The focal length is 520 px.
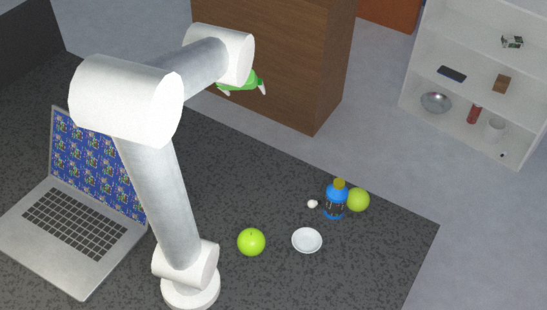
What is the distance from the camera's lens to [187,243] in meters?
1.001

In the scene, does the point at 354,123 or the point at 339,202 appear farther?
the point at 354,123

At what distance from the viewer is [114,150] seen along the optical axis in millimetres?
1287

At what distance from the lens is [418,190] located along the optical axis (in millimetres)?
2475

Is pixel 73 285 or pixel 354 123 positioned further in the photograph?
pixel 354 123

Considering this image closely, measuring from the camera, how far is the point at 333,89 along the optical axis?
8.686 ft

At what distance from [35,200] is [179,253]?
57.8cm

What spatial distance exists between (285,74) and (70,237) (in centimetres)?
144.8

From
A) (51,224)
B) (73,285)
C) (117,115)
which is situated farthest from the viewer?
(51,224)

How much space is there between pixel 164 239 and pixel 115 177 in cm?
41.3

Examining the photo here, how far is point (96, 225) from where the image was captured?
132.7 cm

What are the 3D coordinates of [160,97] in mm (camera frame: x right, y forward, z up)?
(-146, 667, 74)

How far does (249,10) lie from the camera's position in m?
2.351

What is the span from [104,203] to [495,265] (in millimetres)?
1673

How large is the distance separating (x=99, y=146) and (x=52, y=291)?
0.363 meters

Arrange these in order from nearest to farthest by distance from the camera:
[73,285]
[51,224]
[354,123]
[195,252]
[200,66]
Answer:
1. [200,66]
2. [195,252]
3. [73,285]
4. [51,224]
5. [354,123]

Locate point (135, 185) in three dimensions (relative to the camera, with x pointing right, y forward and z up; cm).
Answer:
(-22.1, 82.4, -4.8)

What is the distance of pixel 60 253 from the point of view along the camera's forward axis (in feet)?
4.168

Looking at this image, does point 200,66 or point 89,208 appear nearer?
point 200,66

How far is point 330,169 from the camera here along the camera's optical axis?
100.28 inches

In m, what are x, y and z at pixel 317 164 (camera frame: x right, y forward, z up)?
(0.220, 2.567, -0.047)

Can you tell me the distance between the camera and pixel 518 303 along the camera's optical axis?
82.53 inches

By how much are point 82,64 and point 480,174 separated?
2284 millimetres
